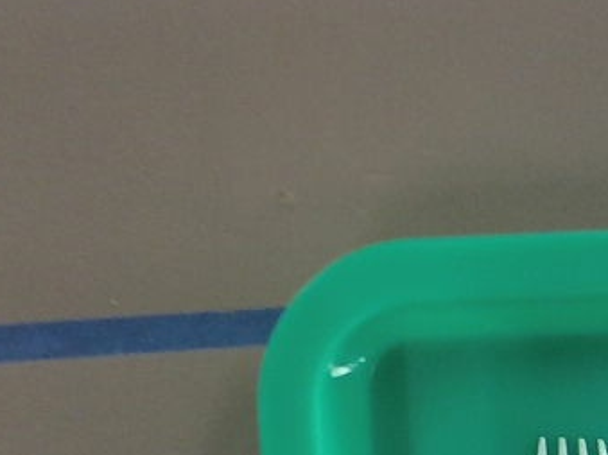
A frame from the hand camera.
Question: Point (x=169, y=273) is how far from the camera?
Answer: Approx. 226 mm.

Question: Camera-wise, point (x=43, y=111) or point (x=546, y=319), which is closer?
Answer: Point (x=546, y=319).

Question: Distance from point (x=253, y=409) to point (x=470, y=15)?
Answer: Approx. 120 mm.

